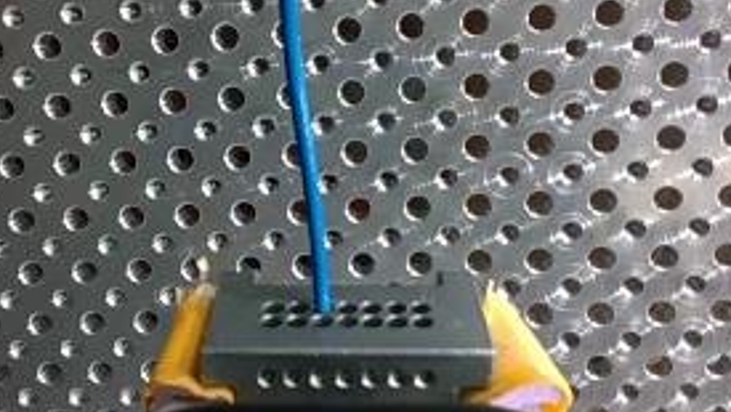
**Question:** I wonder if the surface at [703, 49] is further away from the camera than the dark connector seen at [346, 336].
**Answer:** yes

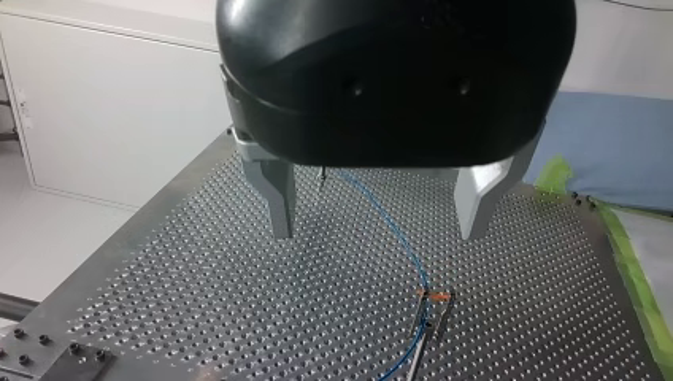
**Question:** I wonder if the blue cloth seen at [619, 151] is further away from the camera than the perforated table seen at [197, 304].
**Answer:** yes

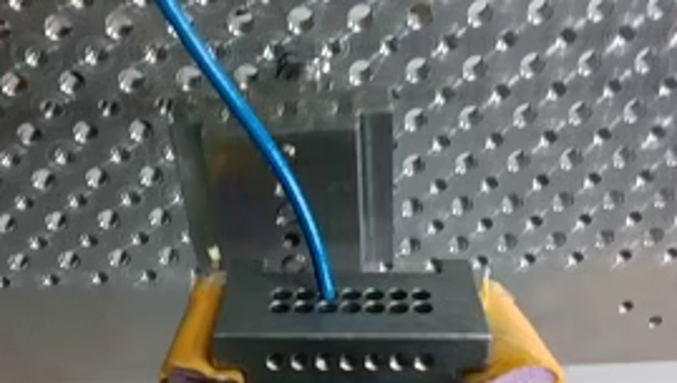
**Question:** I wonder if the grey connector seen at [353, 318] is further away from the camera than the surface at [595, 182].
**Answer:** no

